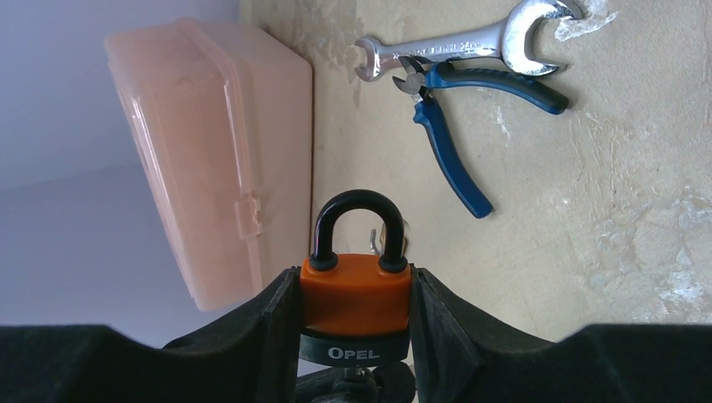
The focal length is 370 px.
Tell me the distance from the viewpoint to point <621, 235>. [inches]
Estimated at 8.9 in.

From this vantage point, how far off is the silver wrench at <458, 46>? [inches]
10.7 in.

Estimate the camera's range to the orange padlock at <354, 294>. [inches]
5.1 in from the camera.

